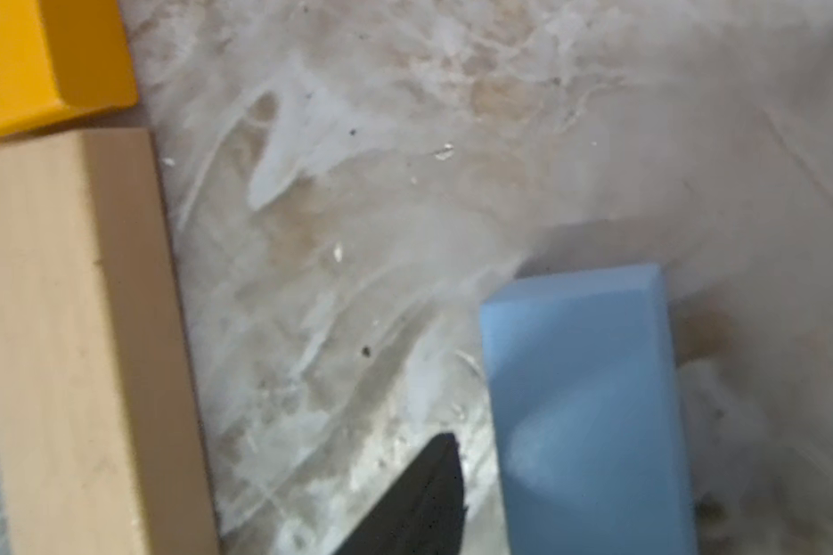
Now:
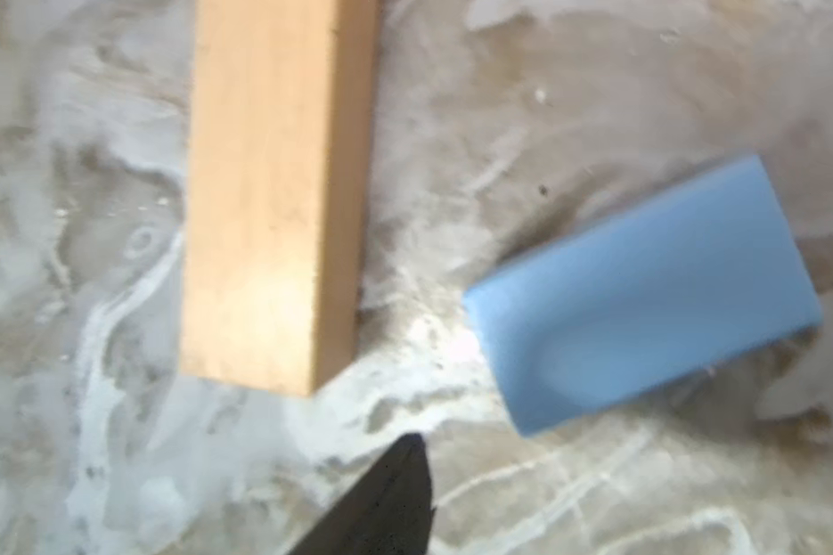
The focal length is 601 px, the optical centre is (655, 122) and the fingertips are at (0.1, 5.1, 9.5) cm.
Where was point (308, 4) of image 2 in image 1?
[67, 243]
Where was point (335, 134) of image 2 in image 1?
[123, 367]
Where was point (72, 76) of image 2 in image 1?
out of view
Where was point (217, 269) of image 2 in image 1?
[43, 546]
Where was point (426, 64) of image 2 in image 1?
[223, 258]
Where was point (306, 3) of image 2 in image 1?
[65, 242]
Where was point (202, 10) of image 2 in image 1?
out of view
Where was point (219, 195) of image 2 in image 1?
[29, 466]
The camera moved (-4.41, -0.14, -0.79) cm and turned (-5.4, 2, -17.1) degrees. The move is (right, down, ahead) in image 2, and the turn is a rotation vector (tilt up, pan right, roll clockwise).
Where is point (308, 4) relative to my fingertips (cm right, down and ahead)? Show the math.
In image 1: (67, 243)
Lens distortion: small
With the camera's turn undone = (67, 243) rotated by (5.4, -2, 17.1) degrees = (23, 3)
Disparity in x = 23 − 308 = -285 px
Pixels from centre = 23 − 655 = -632 px
Depth = (focal length × move right − pixels from centre × move ahead) ÷ disparity = (601 × (-4.41) − (-632) × (-0.79)) ÷ (-285) = (-2650.41 − 499.28) ÷ (-285) = -3149.69 ÷ (-285) = 11.1 cm
Right of the camera ≈ -6.4 cm
Down from the camera ≈ -2.0 cm
Offset = (right, down, depth) − fingertips = (-6.4, -2.0, 11.1) − (0.1, 5.1, 9.5) = (-6.5, -7.1, 1.6) cm
Between the fingers? no
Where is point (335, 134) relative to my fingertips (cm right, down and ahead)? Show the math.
In image 1: (123, 367)
Lens distortion: small
With the camera's turn undone = (123, 367) rotated by (5.4, -2, 17.1) degrees = (55, 141)
Disparity in x = 55 − 335 = -280 px
Pixels from centre = 55 − 655 = -600 px
Depth = (focal length × move right − pixels from centre × move ahead) ÷ disparity = (601 × (-4.41) − (-600) × (-0.79)) ÷ (-280) = (-2650.41 − 474) ÷ (-280) = -3124.41 ÷ (-280) = 11.2 cm
Right of the camera = (x − centre x) × depth ÷ focal length = (335 − 655) × 11.2 ÷ 601 = -6.0 cm
Down from the camera = (y − centre y) × depth ÷ focal length = (134 − 122) × 11.2 ÷ 601 = 0.2 cm
Offset = (right, down, depth) − fingertips = (-6.0, 0.2, 11.2) − (0.1, 5.1, 9.5) = (-6.1, -4.9, 1.7) cm
Between the fingers? no
